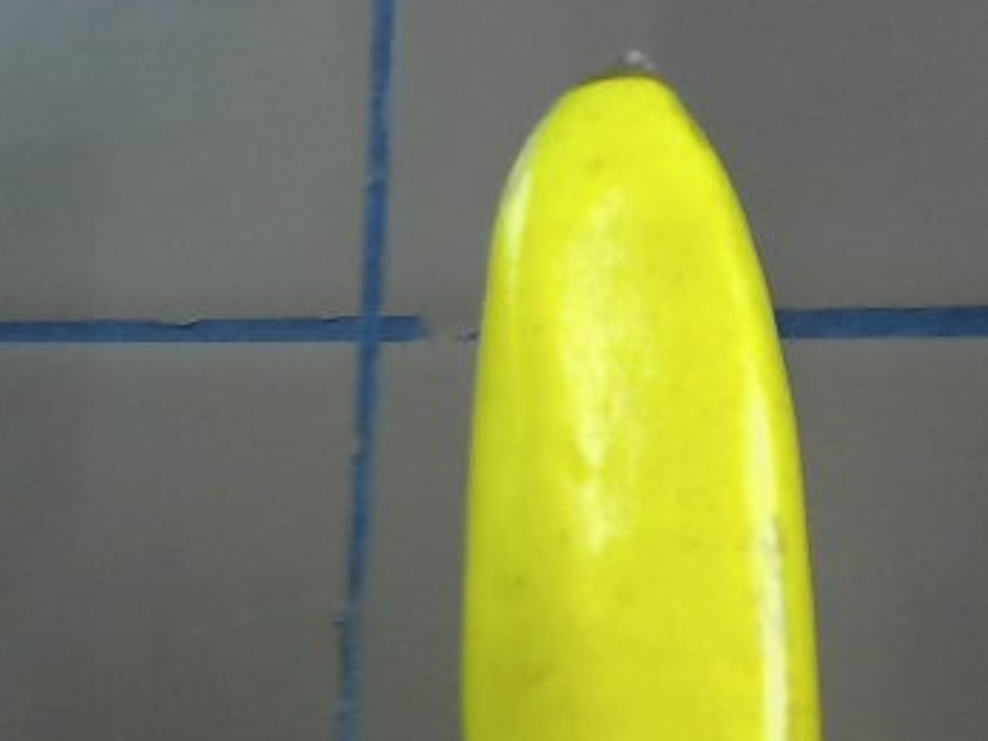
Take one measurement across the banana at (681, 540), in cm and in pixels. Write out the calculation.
Actual size: about 3.5 cm
Edges: (468, 540), (804, 540)
Size in pixels = 804 - 468 = 336 px
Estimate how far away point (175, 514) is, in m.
0.542
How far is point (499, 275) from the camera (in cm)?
15.2
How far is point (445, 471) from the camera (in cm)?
48.5
